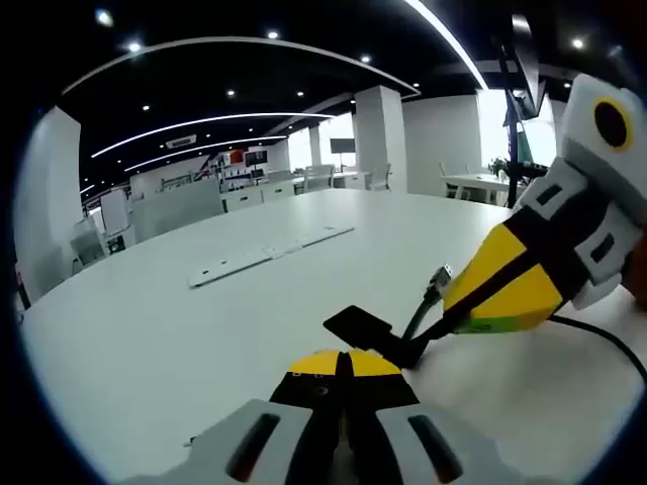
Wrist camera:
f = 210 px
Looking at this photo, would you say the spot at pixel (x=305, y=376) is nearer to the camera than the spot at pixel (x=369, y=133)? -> yep
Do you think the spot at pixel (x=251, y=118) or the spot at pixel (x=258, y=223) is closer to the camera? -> spot at pixel (x=258, y=223)
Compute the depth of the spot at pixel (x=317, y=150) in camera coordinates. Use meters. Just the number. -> 6.033
